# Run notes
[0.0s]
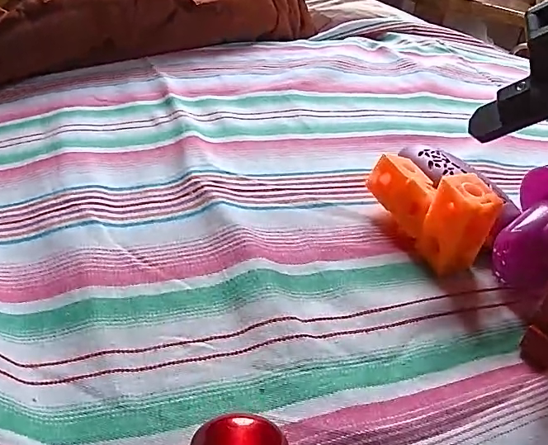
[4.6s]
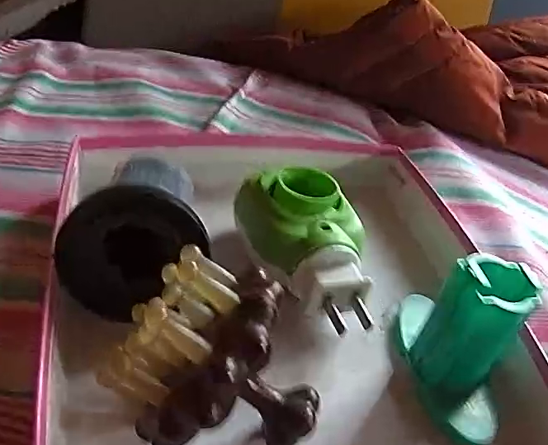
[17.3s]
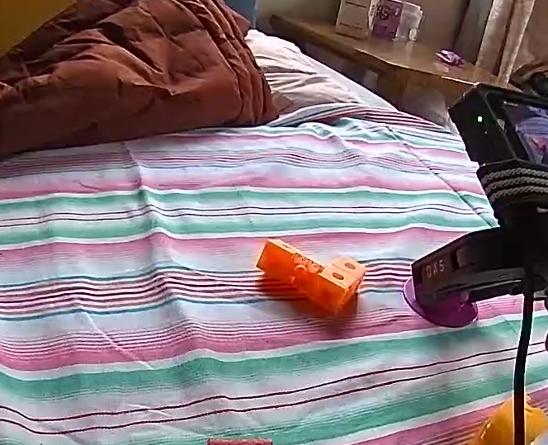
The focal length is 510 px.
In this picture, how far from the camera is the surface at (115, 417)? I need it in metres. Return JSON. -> {"answer_m": 0.207}
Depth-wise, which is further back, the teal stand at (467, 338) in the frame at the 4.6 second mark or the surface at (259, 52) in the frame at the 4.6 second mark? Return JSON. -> {"answer": "surface at (259, 52) in the frame at the 4.6 second mark"}
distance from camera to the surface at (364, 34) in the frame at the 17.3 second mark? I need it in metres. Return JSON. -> {"answer_m": 1.204}
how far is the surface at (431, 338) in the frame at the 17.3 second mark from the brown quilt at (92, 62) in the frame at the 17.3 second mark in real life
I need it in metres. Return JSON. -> {"answer_m": 0.382}
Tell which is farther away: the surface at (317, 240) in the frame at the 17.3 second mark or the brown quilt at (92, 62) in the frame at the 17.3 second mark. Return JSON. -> {"answer": "brown quilt at (92, 62) in the frame at the 17.3 second mark"}
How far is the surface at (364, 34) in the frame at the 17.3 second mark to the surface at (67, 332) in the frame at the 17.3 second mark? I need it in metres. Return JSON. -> {"answer_m": 1.149}
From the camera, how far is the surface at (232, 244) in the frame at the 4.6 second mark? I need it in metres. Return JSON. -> {"answer_m": 0.245}
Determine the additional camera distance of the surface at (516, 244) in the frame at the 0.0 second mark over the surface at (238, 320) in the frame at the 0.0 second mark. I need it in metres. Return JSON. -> {"answer_m": 0.029}
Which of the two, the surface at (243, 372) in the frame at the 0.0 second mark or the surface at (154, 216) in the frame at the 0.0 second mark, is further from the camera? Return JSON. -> {"answer": "surface at (154, 216) in the frame at the 0.0 second mark"}
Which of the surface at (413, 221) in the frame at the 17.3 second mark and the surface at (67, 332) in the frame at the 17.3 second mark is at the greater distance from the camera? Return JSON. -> {"answer": "surface at (413, 221) in the frame at the 17.3 second mark"}
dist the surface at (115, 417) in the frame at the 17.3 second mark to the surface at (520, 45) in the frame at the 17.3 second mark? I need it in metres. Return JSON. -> {"answer_m": 1.807}
